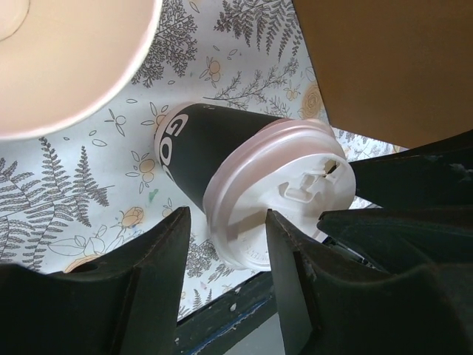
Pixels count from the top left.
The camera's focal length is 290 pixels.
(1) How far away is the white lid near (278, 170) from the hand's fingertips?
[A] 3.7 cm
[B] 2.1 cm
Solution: [A] 3.7 cm
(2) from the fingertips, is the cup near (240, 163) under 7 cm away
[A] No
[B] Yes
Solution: [B] Yes
